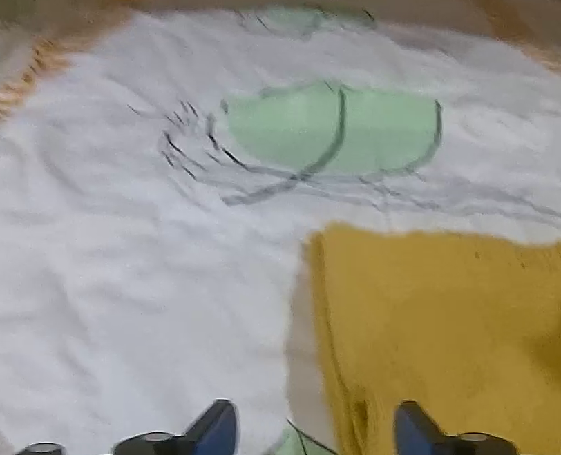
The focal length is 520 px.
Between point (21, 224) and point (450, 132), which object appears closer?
point (21, 224)

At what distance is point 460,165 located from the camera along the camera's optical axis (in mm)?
445

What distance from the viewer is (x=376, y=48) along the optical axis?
2.417 feet

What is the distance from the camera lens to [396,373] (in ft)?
0.754

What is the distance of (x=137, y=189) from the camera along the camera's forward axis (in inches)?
14.98

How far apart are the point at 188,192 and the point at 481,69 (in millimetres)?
533

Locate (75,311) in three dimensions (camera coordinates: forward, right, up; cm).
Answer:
(27.1, -11.6, -4.4)

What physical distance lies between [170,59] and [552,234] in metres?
0.548

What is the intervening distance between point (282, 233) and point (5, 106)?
1.405ft

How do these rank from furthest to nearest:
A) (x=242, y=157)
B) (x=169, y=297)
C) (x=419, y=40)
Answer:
(x=419, y=40) > (x=242, y=157) > (x=169, y=297)

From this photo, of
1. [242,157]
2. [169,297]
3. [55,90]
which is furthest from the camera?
[55,90]

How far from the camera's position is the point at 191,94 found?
1.887 feet

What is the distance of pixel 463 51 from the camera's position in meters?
0.787

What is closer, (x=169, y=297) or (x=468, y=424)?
(x=468, y=424)

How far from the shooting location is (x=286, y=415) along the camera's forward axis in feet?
0.701

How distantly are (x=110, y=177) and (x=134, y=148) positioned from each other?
58mm

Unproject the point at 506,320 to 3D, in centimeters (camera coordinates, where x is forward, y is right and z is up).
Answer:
(25.9, 12.4, -4.9)

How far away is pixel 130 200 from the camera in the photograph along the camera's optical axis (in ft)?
1.204

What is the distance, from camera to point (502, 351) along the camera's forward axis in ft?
0.792

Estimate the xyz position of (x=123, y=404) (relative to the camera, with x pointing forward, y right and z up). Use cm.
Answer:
(21.8, -7.3, -7.9)

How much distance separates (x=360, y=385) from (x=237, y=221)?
164 millimetres

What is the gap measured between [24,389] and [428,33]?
875 mm

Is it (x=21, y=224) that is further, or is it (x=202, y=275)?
(x=21, y=224)
